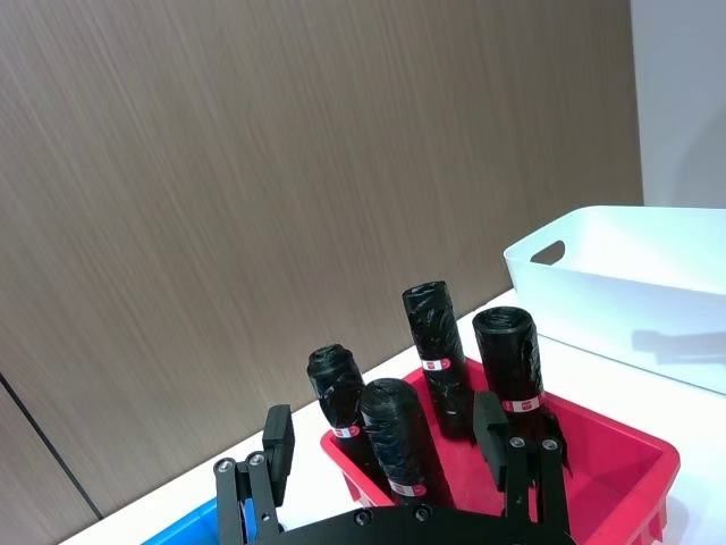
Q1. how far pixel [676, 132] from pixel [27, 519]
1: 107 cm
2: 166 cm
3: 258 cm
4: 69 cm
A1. 1

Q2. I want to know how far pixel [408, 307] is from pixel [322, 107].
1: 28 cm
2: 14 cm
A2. 1

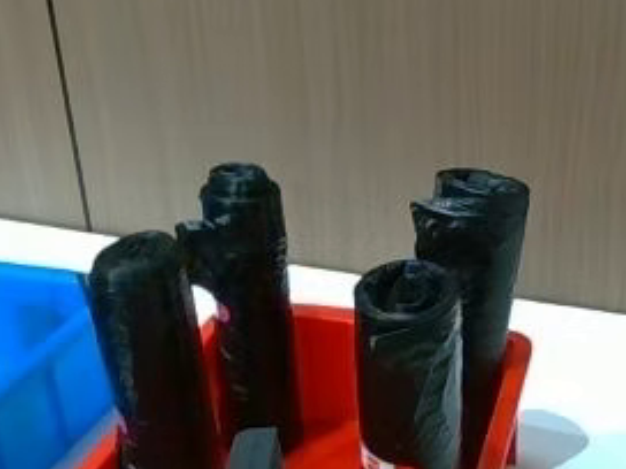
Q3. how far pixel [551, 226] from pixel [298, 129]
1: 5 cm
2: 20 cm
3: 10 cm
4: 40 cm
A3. 2

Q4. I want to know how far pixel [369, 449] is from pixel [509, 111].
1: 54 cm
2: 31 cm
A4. 2

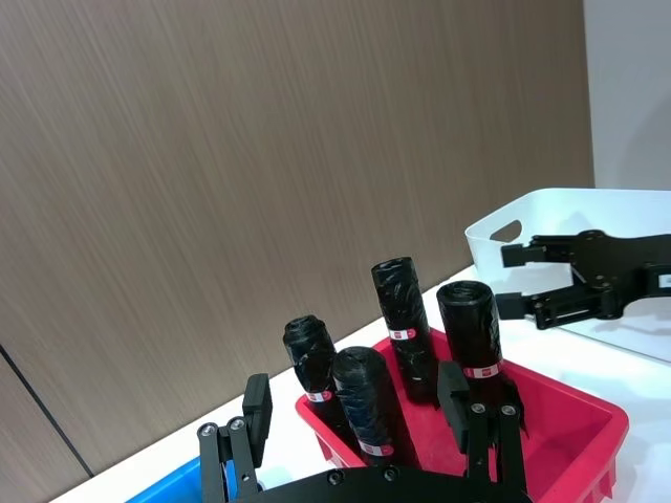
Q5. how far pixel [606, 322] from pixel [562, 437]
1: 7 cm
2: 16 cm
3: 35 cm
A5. 2

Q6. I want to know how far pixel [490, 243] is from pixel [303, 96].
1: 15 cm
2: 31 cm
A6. 2

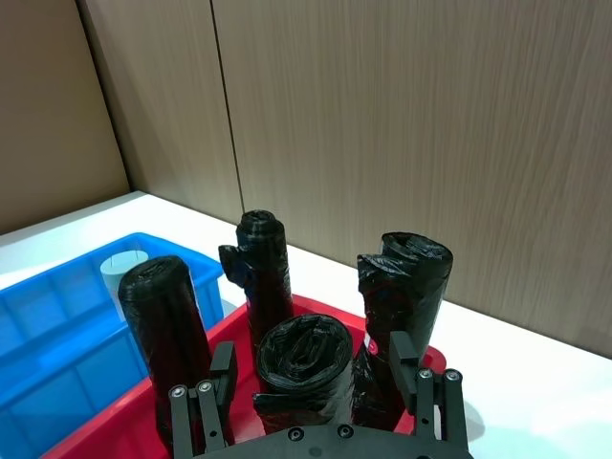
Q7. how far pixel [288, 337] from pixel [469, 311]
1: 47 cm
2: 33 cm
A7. 2

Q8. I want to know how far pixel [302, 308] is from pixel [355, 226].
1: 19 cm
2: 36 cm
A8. 1

